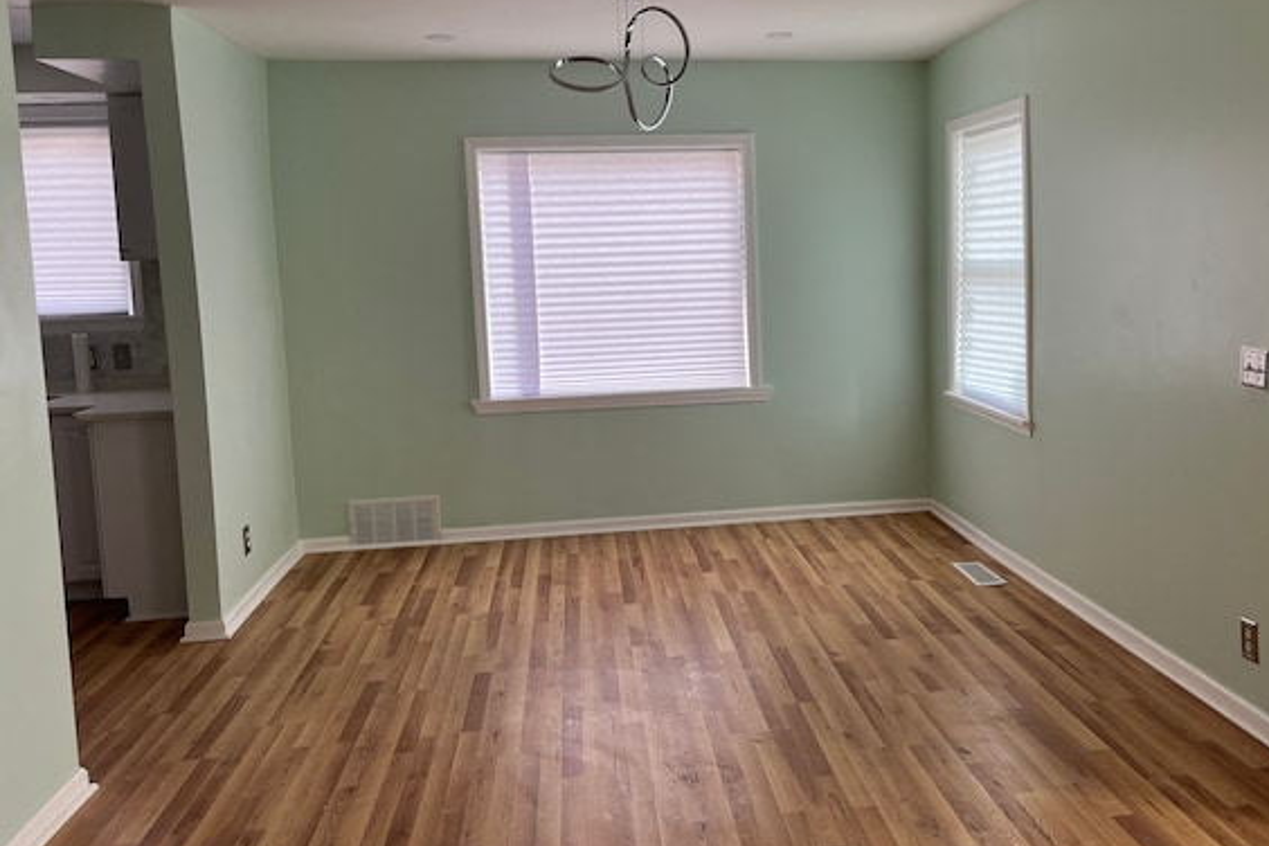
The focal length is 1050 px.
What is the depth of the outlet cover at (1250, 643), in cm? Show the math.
Edges: (1248, 617), (1250, 663)
Actual size ≈ 13.6 cm
Size in pixels = √((1250 − 1248)² + (663 − 617)²) = 46 px
Distance = focal length × actual size ÷ size in pixels = 1050 × 13.6 ÷ 46 = 310.4 cm
